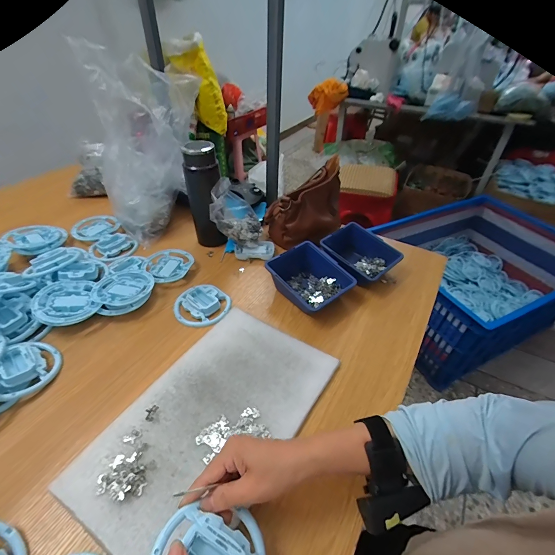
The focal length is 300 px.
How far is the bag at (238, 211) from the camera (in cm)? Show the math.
Edge pixels: (211, 189), (255, 243)
True size ≈ 15.5 cm
Size in the image = √((255 - 211)² + (243 - 189)²) = 70 px
Distance from the camera = focal length · true size / size in the image = 300 · 15.5 / 70 = 66.4 cm
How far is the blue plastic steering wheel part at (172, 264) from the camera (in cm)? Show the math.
Edge pixels: (145, 261), (194, 261)
True size ≈ 10.6 cm
Size in the image = 194 - 145 = 49 px
Distance from the camera = focal length · true size / size in the image = 300 · 10.6 / 49 = 64.9 cm
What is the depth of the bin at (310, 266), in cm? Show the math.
Edge pixels: (281, 253), (335, 300)
True size ≈ 13.8 cm
Size in the image = √((335 - 281)² + (300 - 253)²) = 72 px
Distance from the camera = focal length · true size / size in the image = 300 · 13.8 / 72 = 57.5 cm
